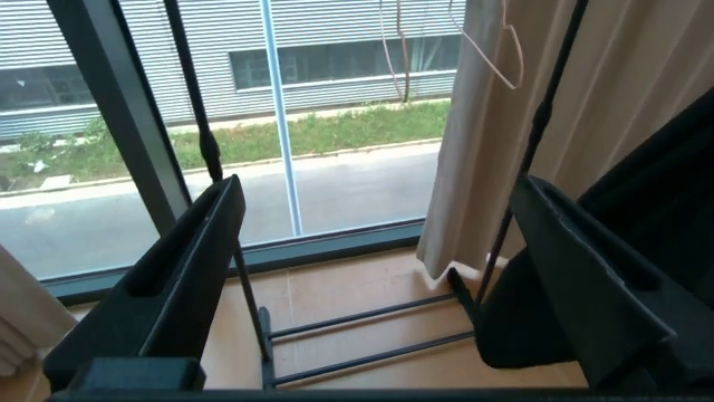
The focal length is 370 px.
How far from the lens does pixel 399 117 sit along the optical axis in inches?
50.17

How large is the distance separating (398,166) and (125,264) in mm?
1158

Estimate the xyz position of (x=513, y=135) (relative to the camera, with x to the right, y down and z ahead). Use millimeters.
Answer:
(475, -194, 1078)

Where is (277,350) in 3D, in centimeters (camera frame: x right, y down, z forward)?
(-26.0, 50.6, 123.3)

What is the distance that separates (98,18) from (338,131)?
2.344 feet

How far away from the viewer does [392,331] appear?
1286 mm

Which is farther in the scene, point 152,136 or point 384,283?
point 384,283

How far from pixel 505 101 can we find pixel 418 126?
35.6cm

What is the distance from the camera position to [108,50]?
845 millimetres

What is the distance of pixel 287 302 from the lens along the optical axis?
1.377 meters

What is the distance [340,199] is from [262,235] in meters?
0.363

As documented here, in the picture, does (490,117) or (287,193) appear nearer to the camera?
(490,117)

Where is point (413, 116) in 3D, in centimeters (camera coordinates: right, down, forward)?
(20.9, -29.6, 128.3)

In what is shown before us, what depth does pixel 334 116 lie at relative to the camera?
1.231 m

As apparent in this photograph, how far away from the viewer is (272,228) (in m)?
1.510

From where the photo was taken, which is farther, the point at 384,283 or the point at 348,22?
the point at 384,283

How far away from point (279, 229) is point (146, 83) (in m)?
0.737

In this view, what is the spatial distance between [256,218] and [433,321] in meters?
0.785

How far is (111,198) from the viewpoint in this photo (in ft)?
4.102

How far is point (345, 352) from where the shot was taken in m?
1.224

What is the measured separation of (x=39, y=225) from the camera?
1265 millimetres
